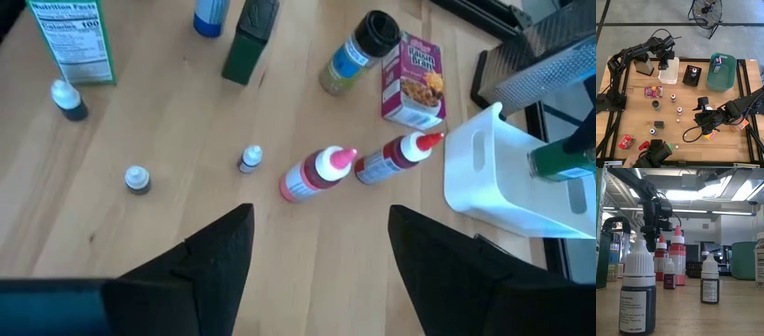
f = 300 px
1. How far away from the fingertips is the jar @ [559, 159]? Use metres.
0.444 m
